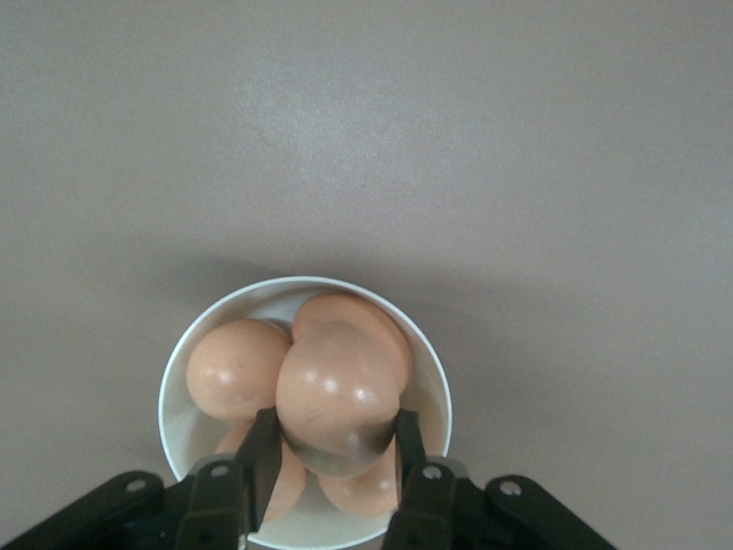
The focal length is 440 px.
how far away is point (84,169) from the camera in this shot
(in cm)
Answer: Depth: 21 cm.
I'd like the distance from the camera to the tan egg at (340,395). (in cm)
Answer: I'd say 14 cm.
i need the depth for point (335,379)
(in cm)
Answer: I'd say 14 cm.
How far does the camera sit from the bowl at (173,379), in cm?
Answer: Maybe 18 cm.
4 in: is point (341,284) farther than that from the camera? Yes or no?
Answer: yes
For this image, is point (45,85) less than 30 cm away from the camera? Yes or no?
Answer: yes
